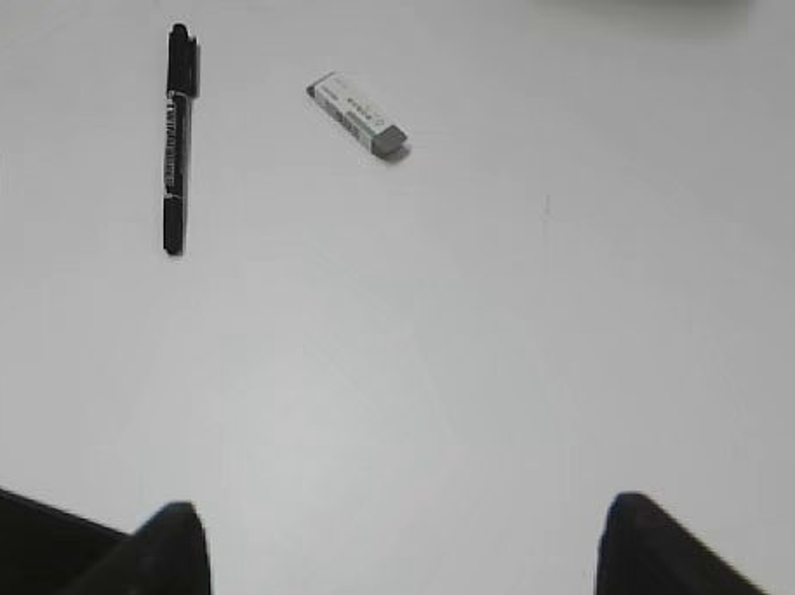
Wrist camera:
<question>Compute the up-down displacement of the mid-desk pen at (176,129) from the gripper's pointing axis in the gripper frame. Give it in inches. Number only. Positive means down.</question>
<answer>-0.5</answer>
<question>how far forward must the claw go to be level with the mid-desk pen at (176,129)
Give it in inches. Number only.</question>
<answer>13.3</answer>
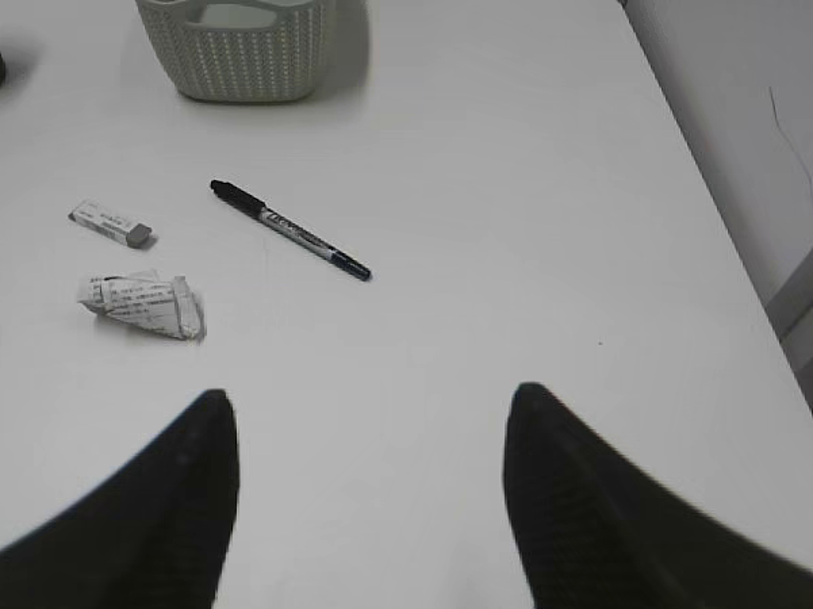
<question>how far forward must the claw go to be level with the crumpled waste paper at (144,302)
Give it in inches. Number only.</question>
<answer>10.0</answer>
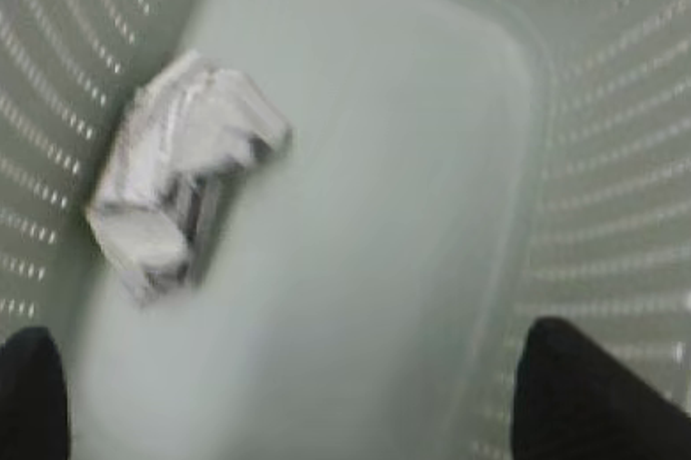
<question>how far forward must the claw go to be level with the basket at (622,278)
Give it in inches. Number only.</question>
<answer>2.9</answer>
